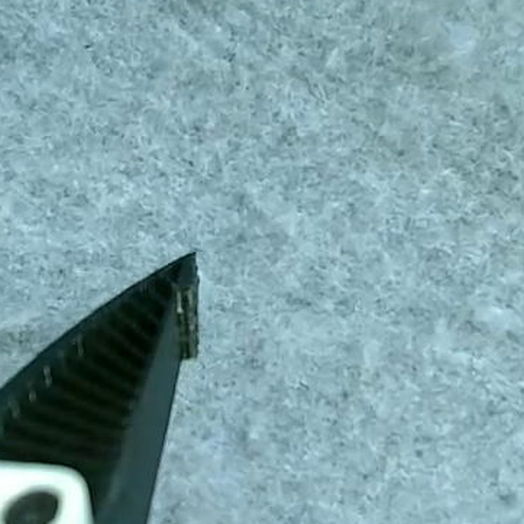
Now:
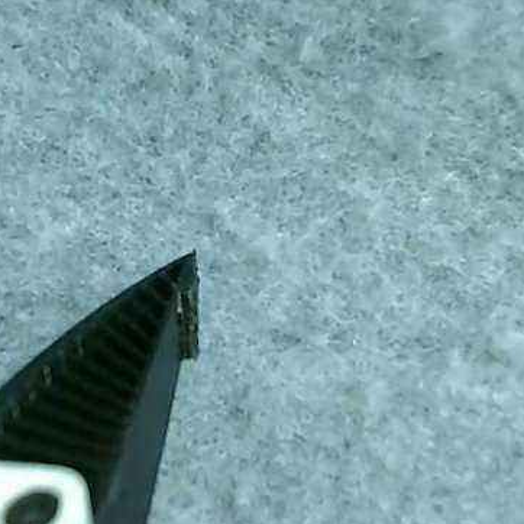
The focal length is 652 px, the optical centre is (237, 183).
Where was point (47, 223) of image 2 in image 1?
[103, 194]
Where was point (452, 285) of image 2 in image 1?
[442, 265]
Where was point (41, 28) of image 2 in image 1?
[109, 31]
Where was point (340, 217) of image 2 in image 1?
[351, 202]
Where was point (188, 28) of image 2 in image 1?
[233, 36]
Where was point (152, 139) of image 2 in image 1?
[196, 129]
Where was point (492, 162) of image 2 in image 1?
[485, 162]
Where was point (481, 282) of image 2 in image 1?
[468, 264]
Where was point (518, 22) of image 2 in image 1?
[516, 43]
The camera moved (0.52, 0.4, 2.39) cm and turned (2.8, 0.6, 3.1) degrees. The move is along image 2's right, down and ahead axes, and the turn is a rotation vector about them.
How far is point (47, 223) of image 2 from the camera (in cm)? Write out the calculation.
Match in image 1: (103, 194)
Lens distortion: small
With the camera's turn undone = (103, 194) rotated by (-2.8, -0.6, -3.1) degrees = (97, 233)
Shift in x = 97 - 47 = 50 px
Pixels from centre = 97 - 237 = -140 px
Depth = (focal length * move right - pixels from centre * move ahead) / shift = (652 * 0.52 - (-140) * 2.39) / 50 = (339.04 - (-334.6)) / 50 = 673.64 / 50 = 13.5 cm
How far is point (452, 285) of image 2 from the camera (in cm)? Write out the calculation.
Match in image 1: (442, 265)
Lens distortion: small
With the camera's turn undone = (442, 265) rotated by (-2.8, -0.6, -3.1) degrees = (441, 286)
Shift in x = 441 - 452 = -11 px
Pixels from centre = 441 - 237 = 204 px
Depth = (focal length * move right - pixels from centre * move ahead) / shift = (652 * 0.52 - 204 * 2.39) / (-11) = (339.04 - 487.56) / (-11) = -148.52 / (-11) = 13.5 cm
